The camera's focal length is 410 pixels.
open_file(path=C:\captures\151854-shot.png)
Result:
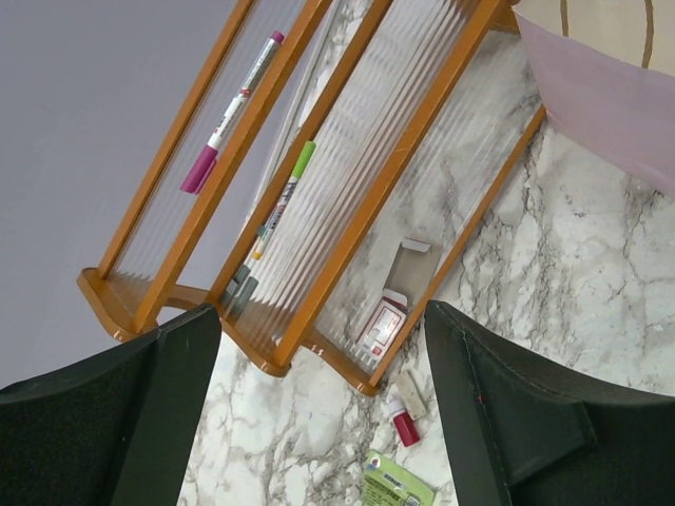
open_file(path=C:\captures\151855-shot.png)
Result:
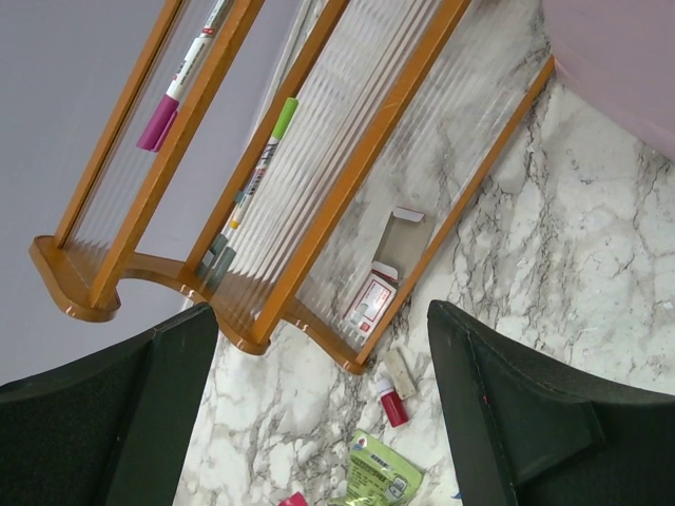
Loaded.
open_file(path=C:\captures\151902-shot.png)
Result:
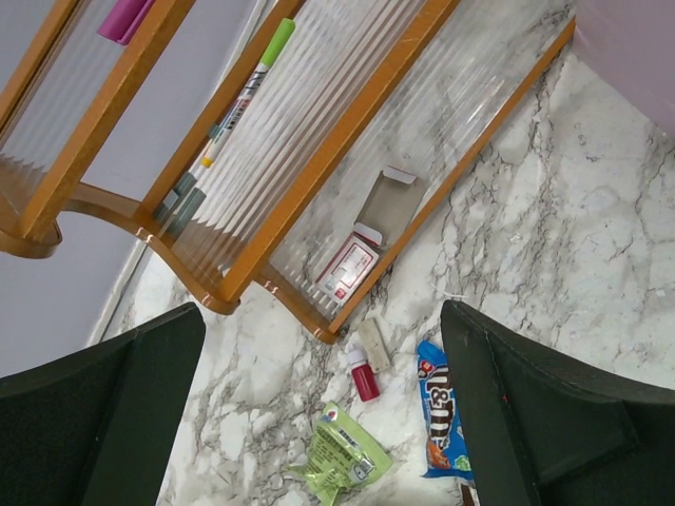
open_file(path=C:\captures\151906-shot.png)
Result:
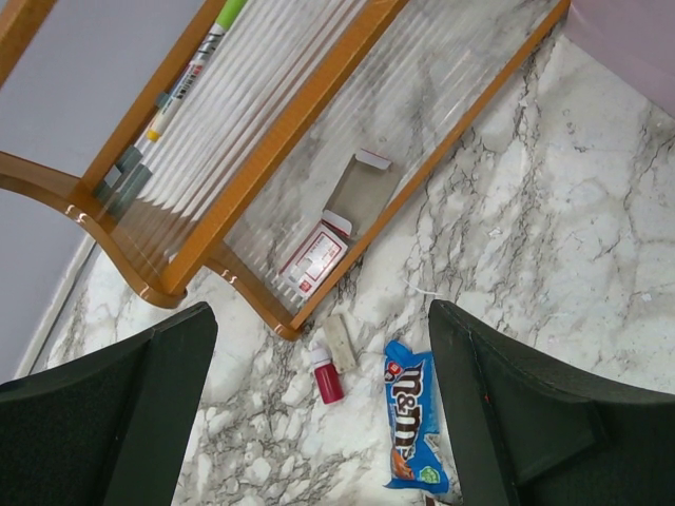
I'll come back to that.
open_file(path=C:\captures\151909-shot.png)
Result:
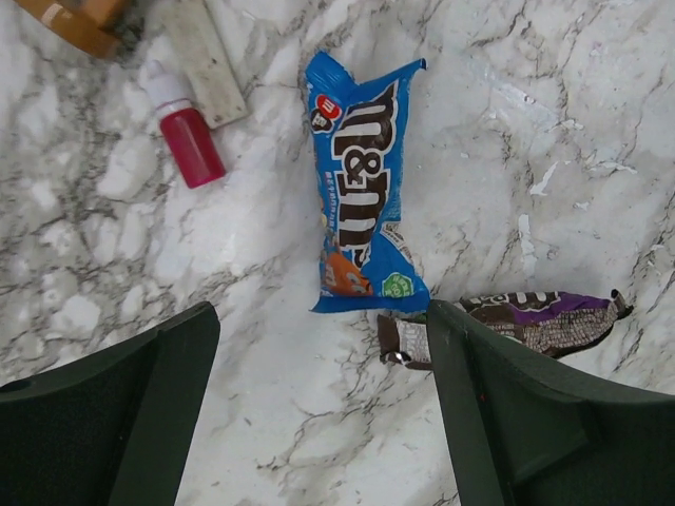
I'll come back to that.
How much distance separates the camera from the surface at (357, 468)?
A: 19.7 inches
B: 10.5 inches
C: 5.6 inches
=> B: 10.5 inches
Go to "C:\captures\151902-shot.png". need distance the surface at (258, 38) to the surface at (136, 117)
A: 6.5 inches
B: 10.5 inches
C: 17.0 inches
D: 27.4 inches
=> B: 10.5 inches
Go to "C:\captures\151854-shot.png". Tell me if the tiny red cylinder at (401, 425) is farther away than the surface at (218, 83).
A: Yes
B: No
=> A: Yes
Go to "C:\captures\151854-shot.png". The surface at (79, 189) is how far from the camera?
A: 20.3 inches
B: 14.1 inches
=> A: 20.3 inches
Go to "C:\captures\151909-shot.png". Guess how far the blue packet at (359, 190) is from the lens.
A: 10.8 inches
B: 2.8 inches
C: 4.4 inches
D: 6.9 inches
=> D: 6.9 inches
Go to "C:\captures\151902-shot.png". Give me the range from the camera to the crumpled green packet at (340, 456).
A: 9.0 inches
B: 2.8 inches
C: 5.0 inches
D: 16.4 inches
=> D: 16.4 inches
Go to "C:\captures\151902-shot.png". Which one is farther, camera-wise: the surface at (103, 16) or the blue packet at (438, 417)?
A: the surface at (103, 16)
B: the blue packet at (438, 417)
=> B: the blue packet at (438, 417)
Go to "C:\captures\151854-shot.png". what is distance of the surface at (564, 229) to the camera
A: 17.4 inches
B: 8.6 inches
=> A: 17.4 inches
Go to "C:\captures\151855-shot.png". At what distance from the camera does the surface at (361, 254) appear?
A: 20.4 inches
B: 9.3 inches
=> A: 20.4 inches
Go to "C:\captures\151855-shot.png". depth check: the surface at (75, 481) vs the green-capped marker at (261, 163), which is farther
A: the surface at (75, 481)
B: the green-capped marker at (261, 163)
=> B: the green-capped marker at (261, 163)
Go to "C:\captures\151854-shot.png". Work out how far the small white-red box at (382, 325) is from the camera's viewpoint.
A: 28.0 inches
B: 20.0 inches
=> B: 20.0 inches
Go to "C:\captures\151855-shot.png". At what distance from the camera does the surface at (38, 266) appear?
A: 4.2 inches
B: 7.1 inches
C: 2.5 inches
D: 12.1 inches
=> D: 12.1 inches
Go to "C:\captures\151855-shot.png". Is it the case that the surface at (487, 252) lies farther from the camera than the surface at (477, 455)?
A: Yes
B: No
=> A: Yes
